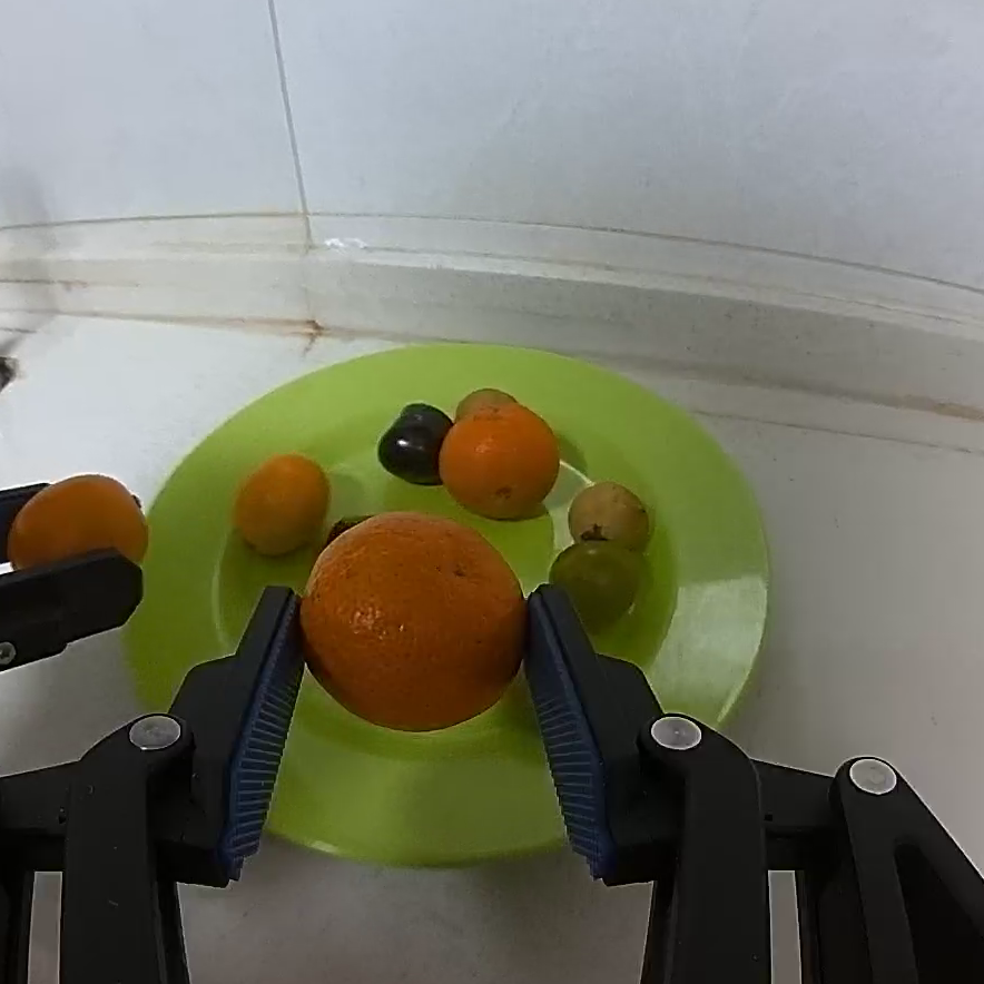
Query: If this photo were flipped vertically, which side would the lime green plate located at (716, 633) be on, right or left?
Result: right
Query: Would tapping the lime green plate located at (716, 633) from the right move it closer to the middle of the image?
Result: yes
